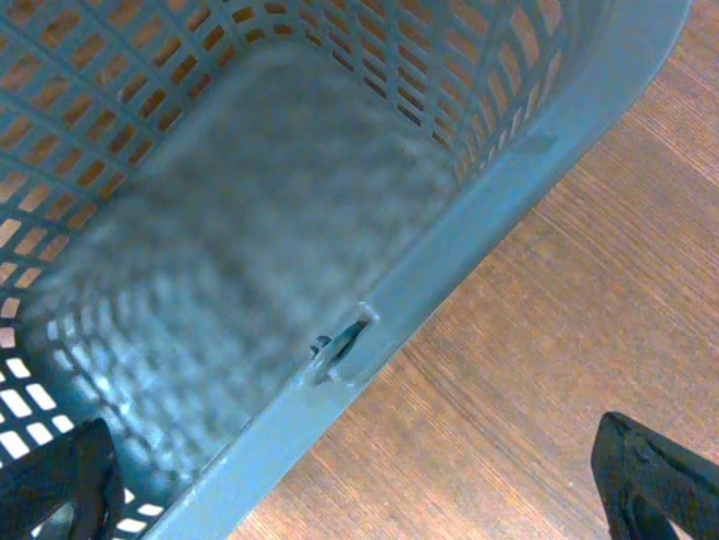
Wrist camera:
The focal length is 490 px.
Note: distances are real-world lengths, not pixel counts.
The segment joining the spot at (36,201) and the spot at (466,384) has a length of 35cm.
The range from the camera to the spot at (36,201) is 35cm.
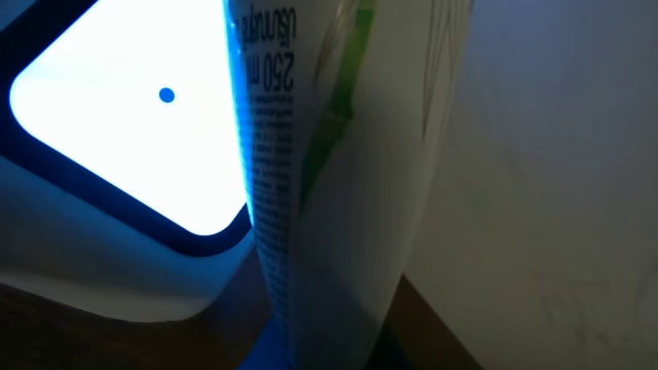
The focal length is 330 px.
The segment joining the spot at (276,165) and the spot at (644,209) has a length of 21cm.
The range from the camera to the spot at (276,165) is 7cm.
